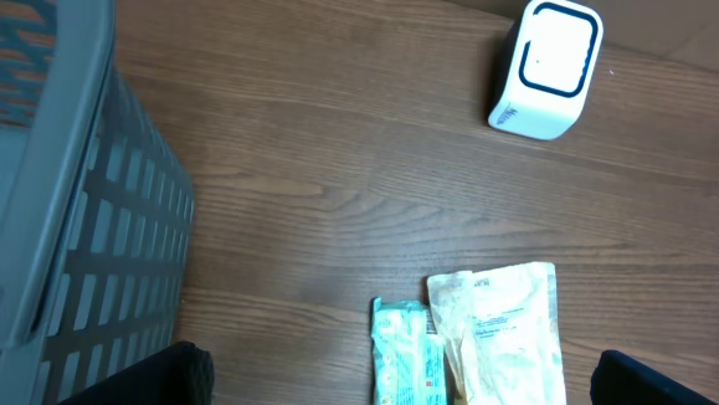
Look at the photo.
**Estimate the gripper-frame move that brings the fingertips to the teal packet. Give it in cm.**
right by 1 cm, down by 25 cm, forward by 21 cm

**In the gripper's frame, what is the left/right and up/down move toward the grey basket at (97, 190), in cm?**
left by 14 cm, up by 1 cm

**my fingertips and the white barcode scanner, less than 62 cm apart?**
yes

**How far does the grey basket lie from the point of view of this shot, in cm?**
approximately 18 cm

